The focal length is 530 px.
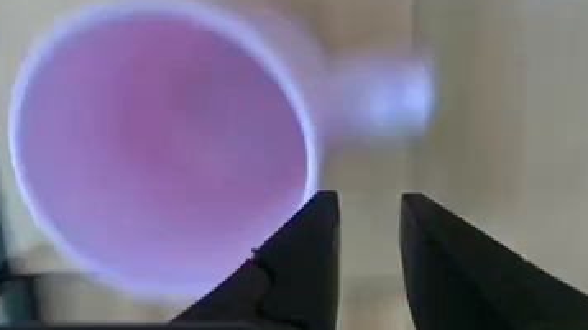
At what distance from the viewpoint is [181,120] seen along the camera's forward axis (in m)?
0.26

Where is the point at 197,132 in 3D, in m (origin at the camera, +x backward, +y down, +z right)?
(-0.263, -0.017, -0.047)

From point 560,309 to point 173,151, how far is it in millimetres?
223

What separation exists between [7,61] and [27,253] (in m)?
0.10

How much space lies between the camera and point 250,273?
72mm

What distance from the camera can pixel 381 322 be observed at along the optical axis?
1.088 feet

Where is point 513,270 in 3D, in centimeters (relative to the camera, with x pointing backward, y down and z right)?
(-7.1, 1.4, 2.9)

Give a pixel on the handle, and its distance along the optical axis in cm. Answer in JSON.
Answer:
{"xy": [376, 96], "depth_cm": 24.2}

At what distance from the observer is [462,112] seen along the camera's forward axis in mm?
278

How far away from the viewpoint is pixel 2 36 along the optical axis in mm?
258

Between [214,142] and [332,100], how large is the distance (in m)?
0.06

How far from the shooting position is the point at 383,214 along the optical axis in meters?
0.26

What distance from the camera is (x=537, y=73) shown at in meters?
0.26

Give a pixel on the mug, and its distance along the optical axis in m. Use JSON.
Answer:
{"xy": [161, 142], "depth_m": 0.259}

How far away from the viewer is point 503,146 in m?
0.28

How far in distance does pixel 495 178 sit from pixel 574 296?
0.24m
